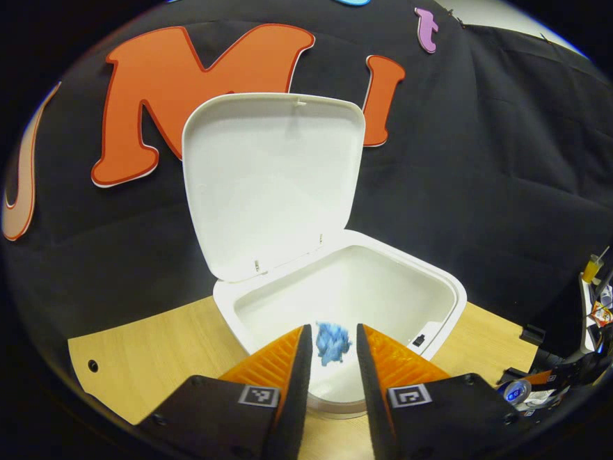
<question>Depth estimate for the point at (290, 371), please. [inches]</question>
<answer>About 3.3 inches.</answer>
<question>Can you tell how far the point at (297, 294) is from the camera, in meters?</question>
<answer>It's roughly 0.285 meters from the lens.</answer>
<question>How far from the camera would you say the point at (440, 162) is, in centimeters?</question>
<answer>54.3 centimeters or so.</answer>
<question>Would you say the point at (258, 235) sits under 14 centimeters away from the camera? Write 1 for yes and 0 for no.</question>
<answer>0</answer>
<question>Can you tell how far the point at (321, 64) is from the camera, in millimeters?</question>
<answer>311 millimeters from the camera.</answer>
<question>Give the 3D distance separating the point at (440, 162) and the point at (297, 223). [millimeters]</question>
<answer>549 millimeters</answer>
